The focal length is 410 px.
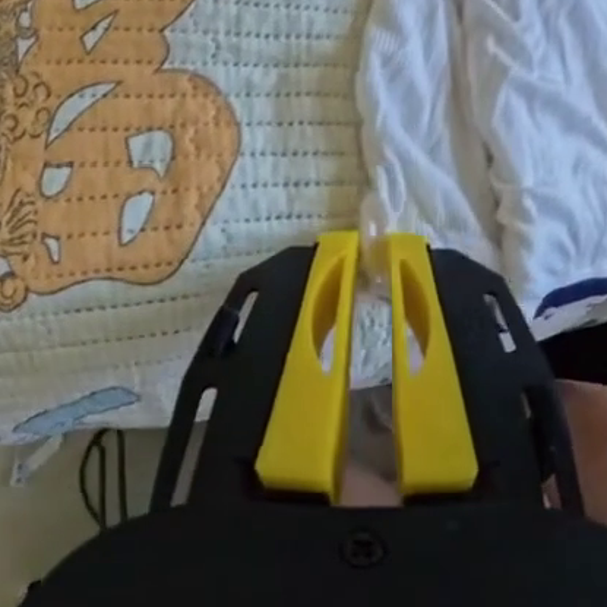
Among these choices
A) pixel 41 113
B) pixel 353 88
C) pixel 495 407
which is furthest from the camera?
pixel 353 88

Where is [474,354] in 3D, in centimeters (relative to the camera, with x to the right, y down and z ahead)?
(3.5, 1.1, 8.0)

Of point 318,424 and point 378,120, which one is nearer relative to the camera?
point 318,424

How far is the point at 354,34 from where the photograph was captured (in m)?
0.13

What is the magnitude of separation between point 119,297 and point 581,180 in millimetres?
238

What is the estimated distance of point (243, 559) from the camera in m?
0.05

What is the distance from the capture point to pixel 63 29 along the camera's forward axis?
4.01 inches

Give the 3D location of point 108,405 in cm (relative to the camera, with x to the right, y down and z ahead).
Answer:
(-7.3, 4.0, 14.8)

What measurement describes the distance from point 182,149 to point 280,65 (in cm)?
4.6

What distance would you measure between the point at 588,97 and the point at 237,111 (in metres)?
0.21

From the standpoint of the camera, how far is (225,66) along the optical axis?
12.4 centimetres

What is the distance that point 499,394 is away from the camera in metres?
0.07

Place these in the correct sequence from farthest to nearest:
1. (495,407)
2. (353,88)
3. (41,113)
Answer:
1. (353,88)
2. (41,113)
3. (495,407)

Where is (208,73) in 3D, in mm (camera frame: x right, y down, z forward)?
(-35, -75, 123)

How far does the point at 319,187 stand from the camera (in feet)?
0.49

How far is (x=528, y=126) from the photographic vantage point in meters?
0.17

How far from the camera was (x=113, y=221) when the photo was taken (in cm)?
12.7

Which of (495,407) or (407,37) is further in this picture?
(407,37)

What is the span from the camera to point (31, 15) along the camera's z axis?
3.76 inches

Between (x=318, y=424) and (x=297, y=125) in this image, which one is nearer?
(x=318, y=424)

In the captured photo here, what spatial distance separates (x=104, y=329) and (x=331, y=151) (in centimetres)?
10.3

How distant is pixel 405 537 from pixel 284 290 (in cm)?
6.3

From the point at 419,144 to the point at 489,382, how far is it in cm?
11.2
